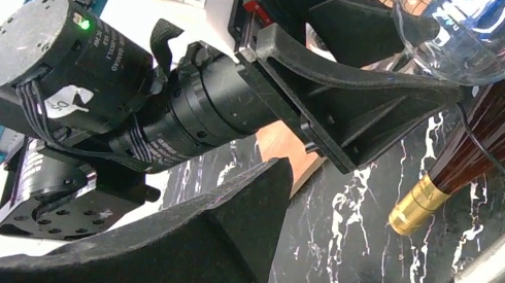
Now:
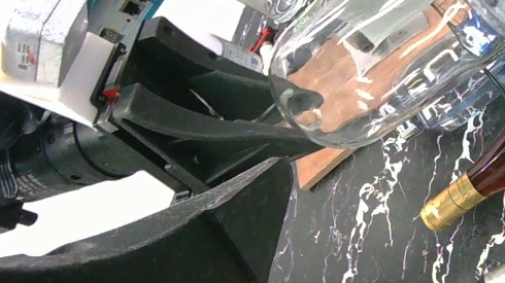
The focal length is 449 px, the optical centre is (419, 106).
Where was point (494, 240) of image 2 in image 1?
[465, 236]
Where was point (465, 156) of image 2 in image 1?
[429, 155]
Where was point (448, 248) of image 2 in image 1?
[423, 250]
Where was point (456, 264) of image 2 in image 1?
[432, 266]
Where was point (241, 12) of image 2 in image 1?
hidden
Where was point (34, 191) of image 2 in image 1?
moved
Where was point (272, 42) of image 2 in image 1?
hidden
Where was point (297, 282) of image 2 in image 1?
out of view
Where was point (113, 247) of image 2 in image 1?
on the gripper
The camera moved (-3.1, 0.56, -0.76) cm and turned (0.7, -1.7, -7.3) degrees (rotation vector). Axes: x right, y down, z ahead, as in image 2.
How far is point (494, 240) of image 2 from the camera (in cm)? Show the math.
Same point in image 1: (465, 236)
Lens distortion: small
Corrected for the turn = (465, 236) rotated by (-0.7, 1.7, 7.3) degrees = (461, 248)
Parallax in x = 461 - 494 = -33 px
Pixels from centre = 461 - 419 = 42 px
Depth = (focal length · move right - pixels from centre · move ahead) / parallax = (449 · (-3.1) - 42 · (-0.76)) / (-33) = (-1391.9 - (-31.92)) / (-33) = -1359.98 / (-33) = 41.2 cm
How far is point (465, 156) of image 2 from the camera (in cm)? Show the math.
Same point in image 1: (429, 155)
Lens distortion: small
Corrected for the turn = (429, 155) rotated by (-0.7, 1.7, 7.3) degrees = (436, 162)
Parallax in x = 436 - 465 = -29 px
Pixels from centre = 436 - 419 = 17 px
Depth = (focal length · move right - pixels from centre · move ahead) / parallax = (449 · (-3.1) - 17 · (-0.76)) / (-29) = (-1391.9 - (-12.92)) / (-29) = -1378.98 / (-29) = 47.6 cm
